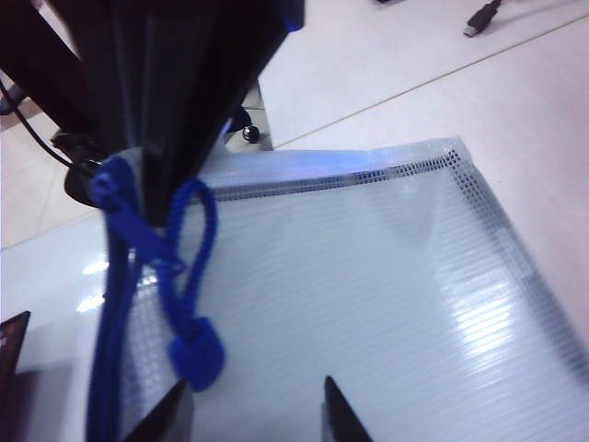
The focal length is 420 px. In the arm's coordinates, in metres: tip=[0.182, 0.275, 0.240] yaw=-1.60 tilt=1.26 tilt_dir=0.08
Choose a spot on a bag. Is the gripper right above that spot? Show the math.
Bag: at (368, 296)
Spot straight below the gripper: below the picture
Offset right in the picture ≈ -0.003 m
Offset up in the picture ≈ 0.123 m
Picture right, in the arm's axes = (cos(yaw), sin(yaw)) = (cos(-1.60), sin(-1.60)) = (-0.029, -1.000)
Picture up, in the arm's axes = (-sin(yaw), cos(yaw)) = (1.000, -0.029)
Move = offset right · picture right + offset up · picture up = -0.003 · (-0.029, -1.000) + 0.123 · (1.000, -0.029) = (0.123, -0.001) m
Goal = tip + move = (0.182, 0.275) + (0.123, -0.001) = (0.305, 0.274) m
Distance to move = √(0.123² + (-0.001)²) = 0.123 m
Lined up (within 0.02 m)? 0.123 ≥ 0.02, so no
